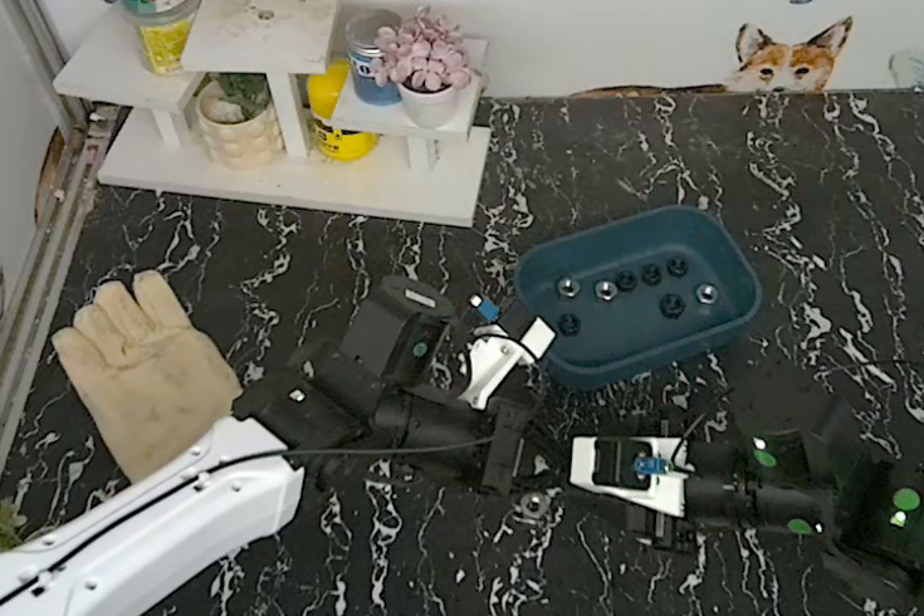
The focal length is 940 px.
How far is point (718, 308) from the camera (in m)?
1.030
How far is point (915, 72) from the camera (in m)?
1.272
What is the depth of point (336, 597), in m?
0.849
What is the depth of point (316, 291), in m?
1.061
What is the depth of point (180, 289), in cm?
106.2
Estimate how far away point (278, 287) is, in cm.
106.6
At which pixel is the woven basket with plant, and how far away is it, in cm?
(240, 127), 110.6 cm
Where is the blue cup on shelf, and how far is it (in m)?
(362, 27), 0.985 m
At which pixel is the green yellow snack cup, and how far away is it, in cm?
(162, 3), 99.5 cm
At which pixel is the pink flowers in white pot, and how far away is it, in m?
(425, 57), 0.915 m
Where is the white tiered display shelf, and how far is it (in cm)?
(264, 111), 110.8 cm
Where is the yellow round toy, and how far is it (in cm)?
(326, 88), 106.5 cm
